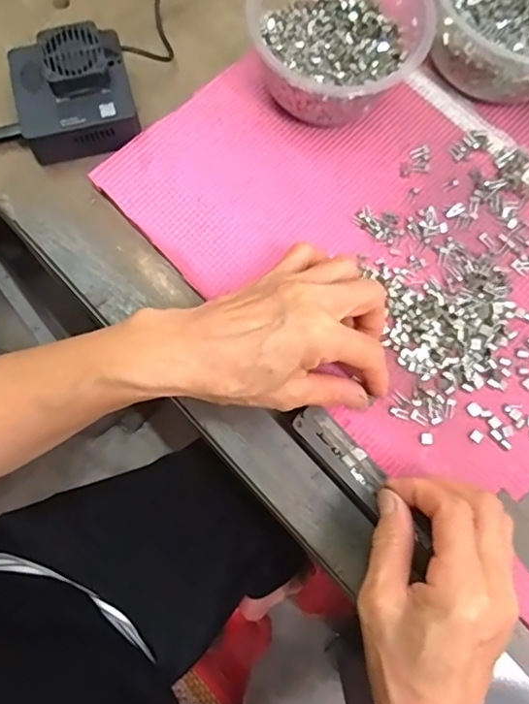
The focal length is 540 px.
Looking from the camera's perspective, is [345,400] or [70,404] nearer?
[70,404]

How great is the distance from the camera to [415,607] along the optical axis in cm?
25.5

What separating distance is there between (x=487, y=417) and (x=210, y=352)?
187 mm

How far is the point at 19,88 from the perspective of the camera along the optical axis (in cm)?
36.5

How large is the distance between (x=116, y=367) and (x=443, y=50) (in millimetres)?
309

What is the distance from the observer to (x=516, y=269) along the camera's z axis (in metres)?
0.38

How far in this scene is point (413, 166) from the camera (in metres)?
0.39

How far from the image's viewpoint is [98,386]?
0.933ft

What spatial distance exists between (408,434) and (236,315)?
0.456ft

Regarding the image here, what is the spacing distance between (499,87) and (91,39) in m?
0.27

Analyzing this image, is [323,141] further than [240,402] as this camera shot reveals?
Yes

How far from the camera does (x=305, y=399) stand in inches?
12.30

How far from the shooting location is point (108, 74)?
0.36m

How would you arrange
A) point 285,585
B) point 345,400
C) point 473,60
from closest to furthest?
point 345,400 → point 473,60 → point 285,585

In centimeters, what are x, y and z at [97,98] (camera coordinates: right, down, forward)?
(-11.3, -16.9, 36.2)

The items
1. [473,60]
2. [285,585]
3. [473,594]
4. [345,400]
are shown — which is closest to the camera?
[473,594]

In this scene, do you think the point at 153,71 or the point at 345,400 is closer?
the point at 345,400

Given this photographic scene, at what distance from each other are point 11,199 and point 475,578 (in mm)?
369

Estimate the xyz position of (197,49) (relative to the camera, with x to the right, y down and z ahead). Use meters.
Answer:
(-0.053, -0.230, 0.419)

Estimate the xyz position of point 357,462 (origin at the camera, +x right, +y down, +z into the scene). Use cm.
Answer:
(5.4, 6.6, 32.4)

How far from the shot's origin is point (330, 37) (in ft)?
1.28

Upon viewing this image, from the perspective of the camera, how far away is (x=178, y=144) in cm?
38.2

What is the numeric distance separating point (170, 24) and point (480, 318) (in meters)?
0.31
